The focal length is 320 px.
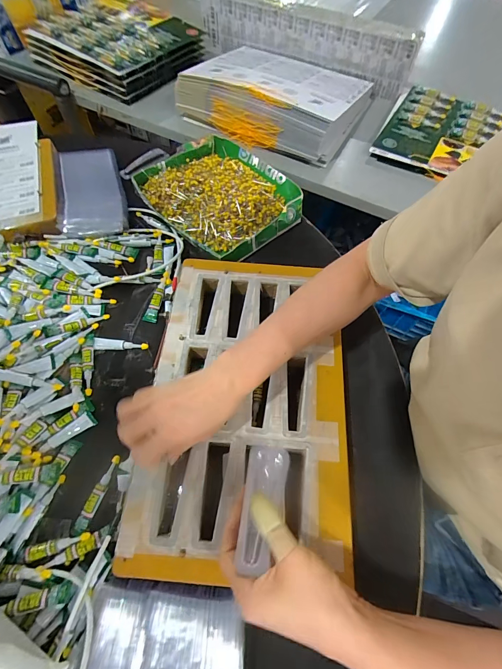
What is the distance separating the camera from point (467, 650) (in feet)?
0.728

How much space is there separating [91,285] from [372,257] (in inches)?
15.25

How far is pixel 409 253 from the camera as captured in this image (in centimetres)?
28.6

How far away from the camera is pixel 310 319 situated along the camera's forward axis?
0.341 meters

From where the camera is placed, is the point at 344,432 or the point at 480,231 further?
the point at 344,432

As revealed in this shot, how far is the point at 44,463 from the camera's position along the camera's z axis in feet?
1.190

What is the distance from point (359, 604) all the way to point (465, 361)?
0.194 meters

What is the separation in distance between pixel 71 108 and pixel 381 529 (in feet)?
3.340

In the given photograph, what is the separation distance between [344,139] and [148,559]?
0.836 metres

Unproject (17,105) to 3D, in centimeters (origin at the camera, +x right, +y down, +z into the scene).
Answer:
(-67.3, -65.8, 93.0)

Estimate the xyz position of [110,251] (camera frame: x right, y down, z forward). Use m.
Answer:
(-0.224, -0.131, 0.511)

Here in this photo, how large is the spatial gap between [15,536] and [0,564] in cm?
2.4

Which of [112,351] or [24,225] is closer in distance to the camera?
[112,351]

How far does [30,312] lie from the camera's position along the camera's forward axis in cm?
43.8

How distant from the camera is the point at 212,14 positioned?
80.0 centimetres

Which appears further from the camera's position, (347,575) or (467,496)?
(347,575)

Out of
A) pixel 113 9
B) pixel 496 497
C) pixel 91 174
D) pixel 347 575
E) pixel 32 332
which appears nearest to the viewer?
pixel 496 497

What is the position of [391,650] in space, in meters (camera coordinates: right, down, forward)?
(0.093, 0.209, 0.211)

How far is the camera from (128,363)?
0.433 m

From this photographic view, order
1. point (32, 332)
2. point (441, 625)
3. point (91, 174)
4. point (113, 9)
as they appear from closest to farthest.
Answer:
1. point (441, 625)
2. point (32, 332)
3. point (91, 174)
4. point (113, 9)

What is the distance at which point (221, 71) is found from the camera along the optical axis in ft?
2.181

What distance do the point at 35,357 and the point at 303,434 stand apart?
0.347 m

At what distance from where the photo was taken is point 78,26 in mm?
725
